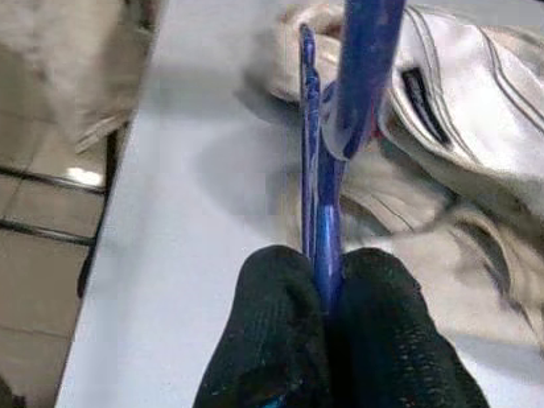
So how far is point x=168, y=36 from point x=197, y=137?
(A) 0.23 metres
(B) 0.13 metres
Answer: (B) 0.13 metres
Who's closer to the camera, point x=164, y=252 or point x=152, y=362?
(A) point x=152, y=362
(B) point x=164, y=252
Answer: (A) point x=152, y=362
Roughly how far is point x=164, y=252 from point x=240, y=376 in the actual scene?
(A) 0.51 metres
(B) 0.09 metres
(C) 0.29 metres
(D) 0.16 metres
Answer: (C) 0.29 metres
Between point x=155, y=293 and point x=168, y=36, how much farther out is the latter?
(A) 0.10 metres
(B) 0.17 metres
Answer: (B) 0.17 metres
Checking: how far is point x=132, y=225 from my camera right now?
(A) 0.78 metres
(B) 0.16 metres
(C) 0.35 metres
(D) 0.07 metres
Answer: (C) 0.35 metres
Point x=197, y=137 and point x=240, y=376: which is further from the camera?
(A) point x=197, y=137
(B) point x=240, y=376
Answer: (A) point x=197, y=137
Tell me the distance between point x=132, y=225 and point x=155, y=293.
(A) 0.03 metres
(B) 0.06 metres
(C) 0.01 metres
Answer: (B) 0.06 metres
